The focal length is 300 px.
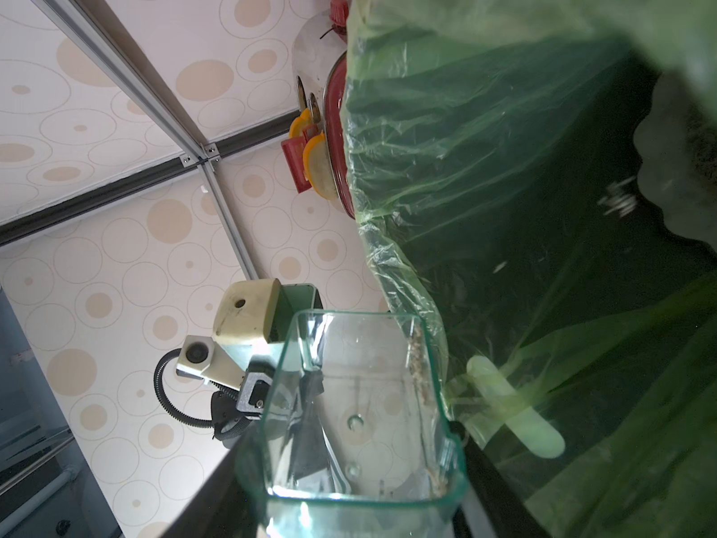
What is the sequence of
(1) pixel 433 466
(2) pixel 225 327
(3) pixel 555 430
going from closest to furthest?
(1) pixel 433 466, (3) pixel 555 430, (2) pixel 225 327

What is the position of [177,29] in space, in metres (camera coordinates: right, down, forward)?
(-0.264, -0.325, 0.433)

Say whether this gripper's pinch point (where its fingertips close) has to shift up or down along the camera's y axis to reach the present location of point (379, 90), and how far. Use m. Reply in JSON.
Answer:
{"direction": "up", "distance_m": 0.122}

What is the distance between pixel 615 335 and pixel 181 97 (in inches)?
27.68

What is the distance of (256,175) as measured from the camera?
0.794 m

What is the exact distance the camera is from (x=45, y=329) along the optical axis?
704 millimetres

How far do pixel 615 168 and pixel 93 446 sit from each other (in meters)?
1.072

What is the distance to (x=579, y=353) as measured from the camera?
17.6 cm

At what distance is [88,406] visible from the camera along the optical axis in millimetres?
719

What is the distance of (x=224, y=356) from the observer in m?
0.339

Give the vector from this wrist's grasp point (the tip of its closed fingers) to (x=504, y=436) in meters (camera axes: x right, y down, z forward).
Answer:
(0.078, 0.032, 0.065)

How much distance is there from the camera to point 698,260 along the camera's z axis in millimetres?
203

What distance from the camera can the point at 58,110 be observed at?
0.462 m

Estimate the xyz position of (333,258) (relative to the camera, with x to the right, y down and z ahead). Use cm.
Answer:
(-6.9, -2.9, 83.0)

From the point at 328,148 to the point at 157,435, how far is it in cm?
78.8

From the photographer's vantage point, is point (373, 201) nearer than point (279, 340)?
Yes

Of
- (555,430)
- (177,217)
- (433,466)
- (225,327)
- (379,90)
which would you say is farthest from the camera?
(177,217)

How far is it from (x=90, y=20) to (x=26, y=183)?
16.83 inches

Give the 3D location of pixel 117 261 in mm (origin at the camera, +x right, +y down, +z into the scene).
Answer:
(-593, -17, 733)

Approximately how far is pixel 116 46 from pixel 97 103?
0.450 ft

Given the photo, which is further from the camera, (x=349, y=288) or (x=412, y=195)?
(x=349, y=288)

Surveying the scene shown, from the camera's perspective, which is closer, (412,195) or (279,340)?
(412,195)

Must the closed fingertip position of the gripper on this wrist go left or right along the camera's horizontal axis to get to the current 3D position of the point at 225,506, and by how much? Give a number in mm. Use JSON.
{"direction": "left", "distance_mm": 28}

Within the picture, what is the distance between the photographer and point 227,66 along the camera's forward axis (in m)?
0.542

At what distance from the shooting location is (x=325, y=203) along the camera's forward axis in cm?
82.7

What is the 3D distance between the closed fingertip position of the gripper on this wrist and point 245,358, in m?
0.182

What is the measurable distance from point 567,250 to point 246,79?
0.630 metres
